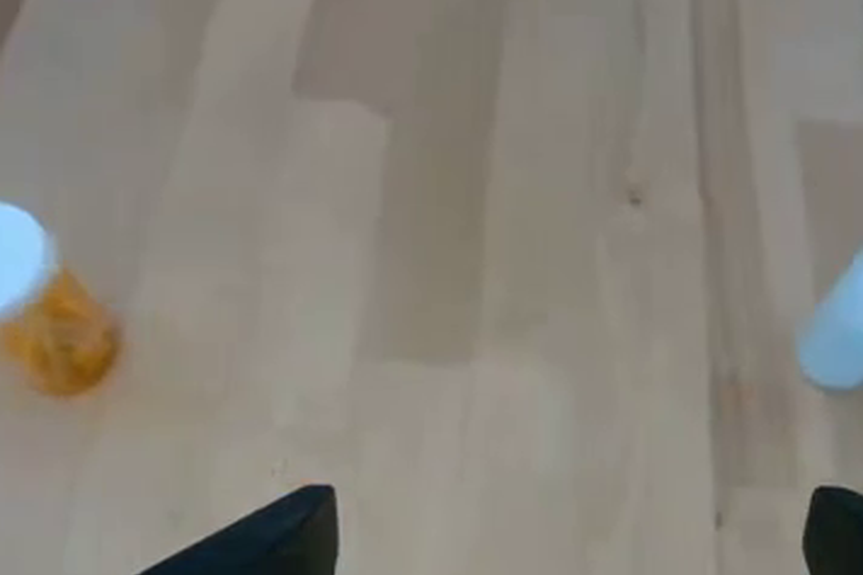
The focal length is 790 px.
the white cap @ (x=10, y=302) forward distance from tips along the gripper's axis (centimetres): 15
the white cap @ (x=10, y=302) sideways distance from gripper (centimetres; use signs: + is right): -16
